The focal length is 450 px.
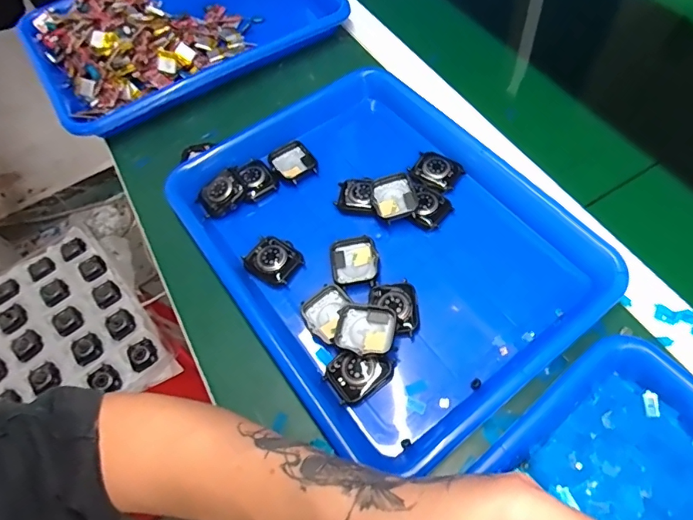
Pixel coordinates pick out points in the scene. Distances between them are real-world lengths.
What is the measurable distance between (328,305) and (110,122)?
0.964 feet

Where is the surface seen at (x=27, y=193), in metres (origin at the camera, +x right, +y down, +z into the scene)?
(-0.853, -0.180, 1.318)

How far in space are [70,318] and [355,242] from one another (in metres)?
0.56

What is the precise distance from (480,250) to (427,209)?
57 mm

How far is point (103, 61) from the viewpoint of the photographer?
1.687 ft

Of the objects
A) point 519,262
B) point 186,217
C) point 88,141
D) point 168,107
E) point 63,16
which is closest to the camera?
point 519,262

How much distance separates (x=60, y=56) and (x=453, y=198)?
47.6 cm

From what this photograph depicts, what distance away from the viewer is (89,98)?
51.7 centimetres

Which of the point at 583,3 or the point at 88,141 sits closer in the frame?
the point at 583,3

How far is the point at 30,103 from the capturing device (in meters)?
1.17

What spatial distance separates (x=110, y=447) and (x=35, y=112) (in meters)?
1.19

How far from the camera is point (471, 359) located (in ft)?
1.08

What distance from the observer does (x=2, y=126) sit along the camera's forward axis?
1.19m

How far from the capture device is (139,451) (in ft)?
0.95

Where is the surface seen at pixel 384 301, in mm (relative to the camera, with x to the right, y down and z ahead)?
(30, 32, 347)

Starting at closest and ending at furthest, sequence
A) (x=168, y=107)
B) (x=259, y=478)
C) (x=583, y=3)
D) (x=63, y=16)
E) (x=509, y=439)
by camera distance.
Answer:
(x=259, y=478) < (x=509, y=439) < (x=168, y=107) < (x=63, y=16) < (x=583, y=3)

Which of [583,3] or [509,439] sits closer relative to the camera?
[509,439]

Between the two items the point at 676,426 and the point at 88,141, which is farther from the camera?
the point at 88,141

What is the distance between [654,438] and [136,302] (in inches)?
27.99

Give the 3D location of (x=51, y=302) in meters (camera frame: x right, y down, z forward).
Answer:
(-0.456, 0.067, 0.758)

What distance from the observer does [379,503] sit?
213 mm

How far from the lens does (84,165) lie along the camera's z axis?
4.401ft

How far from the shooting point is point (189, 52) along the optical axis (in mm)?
528
